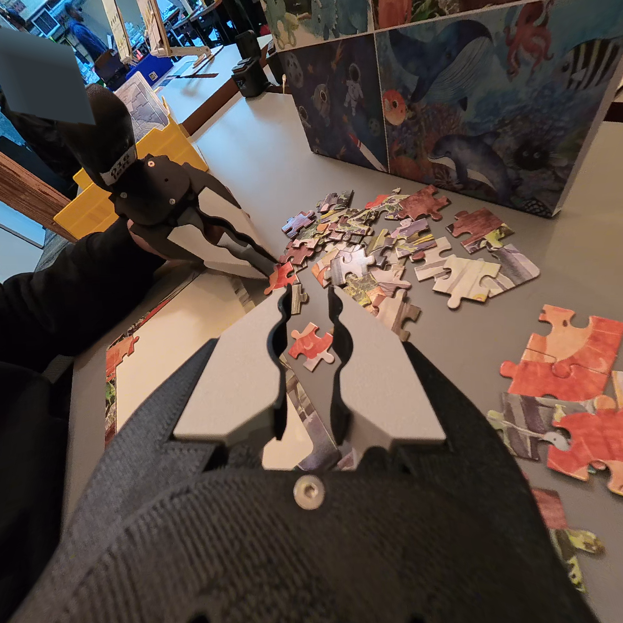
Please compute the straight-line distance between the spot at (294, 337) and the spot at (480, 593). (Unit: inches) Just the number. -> 7.8
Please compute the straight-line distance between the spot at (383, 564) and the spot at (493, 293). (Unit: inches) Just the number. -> 7.1
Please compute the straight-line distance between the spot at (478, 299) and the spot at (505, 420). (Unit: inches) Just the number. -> 3.0
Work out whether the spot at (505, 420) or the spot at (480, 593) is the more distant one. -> spot at (505, 420)
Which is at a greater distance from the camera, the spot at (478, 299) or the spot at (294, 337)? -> spot at (294, 337)
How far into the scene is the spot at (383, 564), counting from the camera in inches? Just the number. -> 1.6
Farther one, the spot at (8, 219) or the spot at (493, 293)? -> spot at (8, 219)
